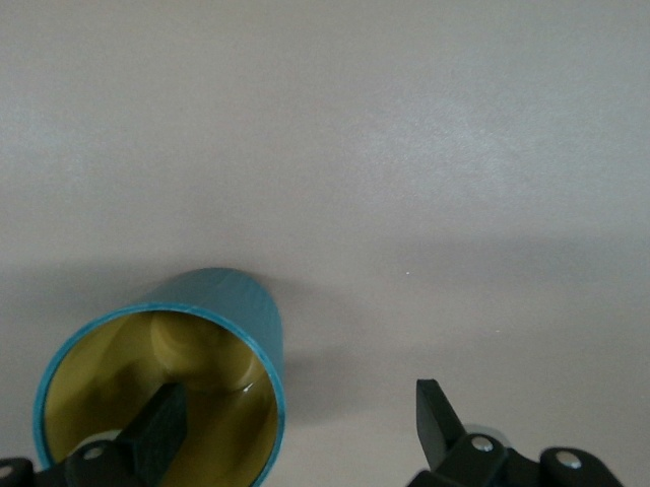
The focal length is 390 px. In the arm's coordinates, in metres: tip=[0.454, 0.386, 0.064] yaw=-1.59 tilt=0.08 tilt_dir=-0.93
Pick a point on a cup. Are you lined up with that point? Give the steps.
Cup: pixel (208, 365)
Spot straight below the gripper: (300, 341)
Error right in the picture ≈ -0.051 m
Error up in the picture ≈ -0.009 m
Picture right, in the arm's axes = (cos(yaw), sin(yaw)) = (cos(-1.59), sin(-1.59)) = (-0.019, -1.000)
Picture up, in the arm's axes = (-sin(yaw), cos(yaw)) = (1.000, -0.019)
Move = error right · picture right + error up · picture up = -0.051 · (-0.019, -1.000) + (-0.009) · (1.000, -0.019) = (-0.008, 0.051) m
Goal = tip + move = (0.454, 0.386) + (-0.008, 0.051) = (0.446, 0.437) m
Distance to move = √((-0.008)² + 0.051²) = 0.052 m
Lined up (within 0.02 m)? 0.052 ≥ 0.02, so no
